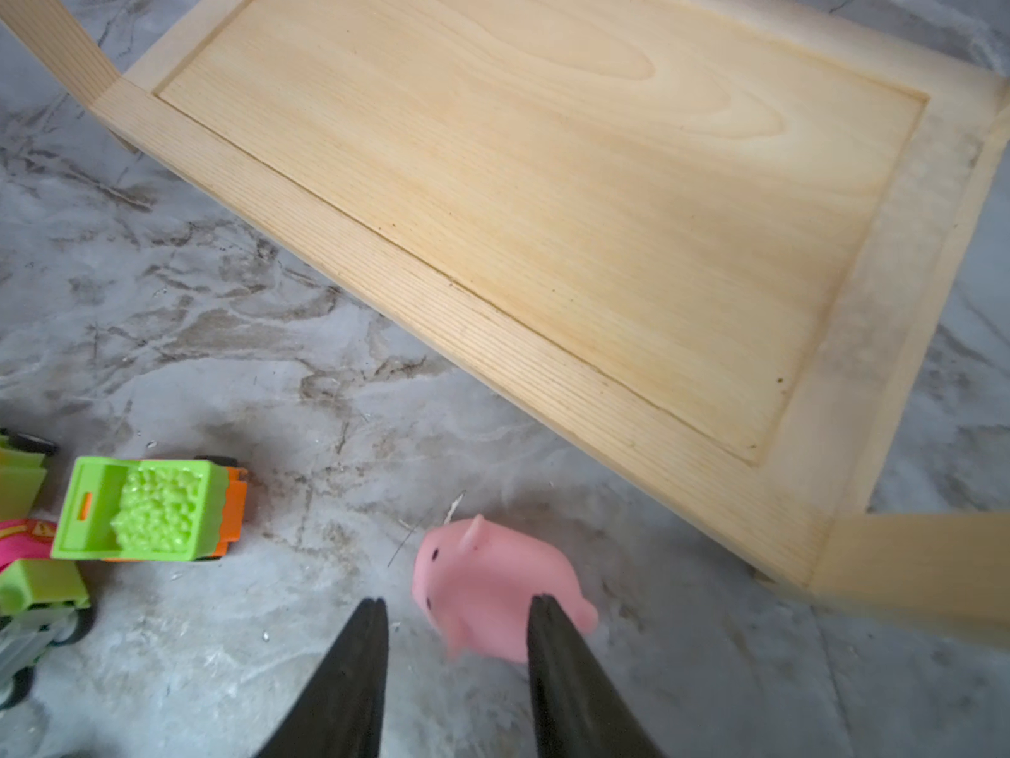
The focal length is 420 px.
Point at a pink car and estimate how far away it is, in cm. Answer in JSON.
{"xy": [11, 541], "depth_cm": 12.4}
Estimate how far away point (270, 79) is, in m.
0.17
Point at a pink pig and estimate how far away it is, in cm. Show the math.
Pixel: (483, 566)
Edge pixels: (433, 624), (561, 553)
Apparent span = sqrt((561 - 433)**2 + (624 - 553)**2) = 146 px
True span ~ 3.8 cm
Depth = focal length * true span / apparent span = 420 * 3.8 / 146 = 10.9 cm
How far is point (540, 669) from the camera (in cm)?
8.6
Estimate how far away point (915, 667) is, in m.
0.12
